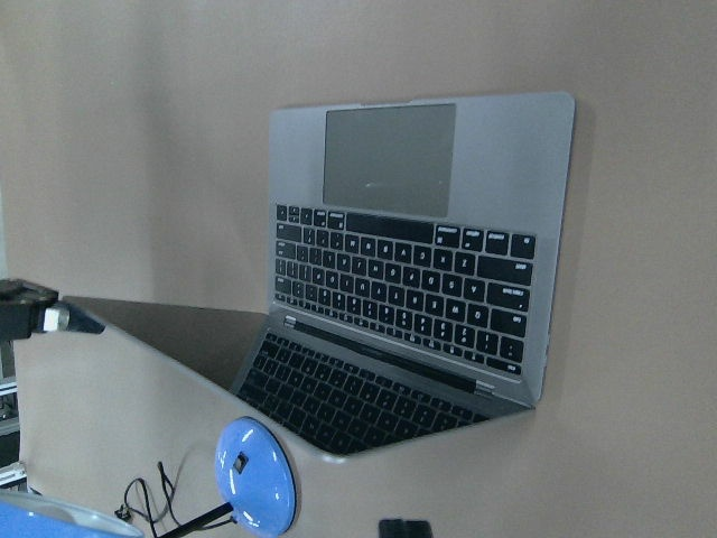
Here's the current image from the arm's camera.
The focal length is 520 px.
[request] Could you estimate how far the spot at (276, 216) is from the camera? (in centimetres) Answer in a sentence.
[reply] Measured from the camera, the spot at (276, 216) is 53.1 centimetres away.
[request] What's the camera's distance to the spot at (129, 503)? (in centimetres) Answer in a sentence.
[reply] The estimated depth of the spot at (129, 503) from the camera is 87.8 centimetres.
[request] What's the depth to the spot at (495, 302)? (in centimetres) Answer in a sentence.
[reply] In camera coordinates, the spot at (495, 302) has a depth of 37.1 centimetres.
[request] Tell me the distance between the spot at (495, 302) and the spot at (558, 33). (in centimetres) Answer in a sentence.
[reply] The 3D distance between the spot at (495, 302) and the spot at (558, 33) comes to 18.2 centimetres.
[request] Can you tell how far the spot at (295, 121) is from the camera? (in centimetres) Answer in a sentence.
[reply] From the look of it, the spot at (295, 121) is 49.7 centimetres from the camera.
